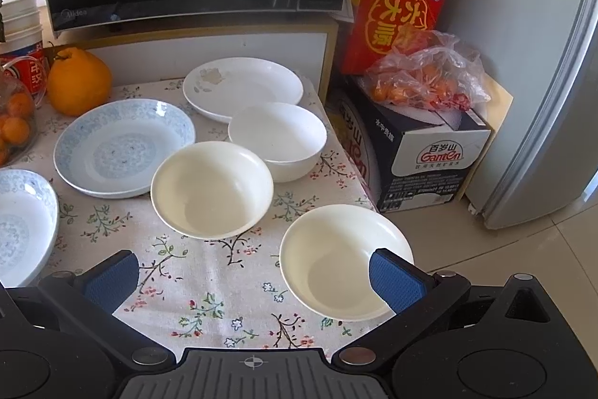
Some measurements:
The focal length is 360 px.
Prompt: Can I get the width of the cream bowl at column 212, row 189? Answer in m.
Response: about 0.117 meters

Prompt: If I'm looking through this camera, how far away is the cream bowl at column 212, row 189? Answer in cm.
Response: about 37.5 centimeters

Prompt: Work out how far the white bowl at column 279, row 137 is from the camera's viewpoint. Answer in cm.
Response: about 44.4 centimeters

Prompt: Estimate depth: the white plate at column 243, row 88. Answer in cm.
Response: about 54.4 centimeters

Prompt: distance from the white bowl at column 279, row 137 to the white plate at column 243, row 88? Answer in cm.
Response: about 14.0 centimeters

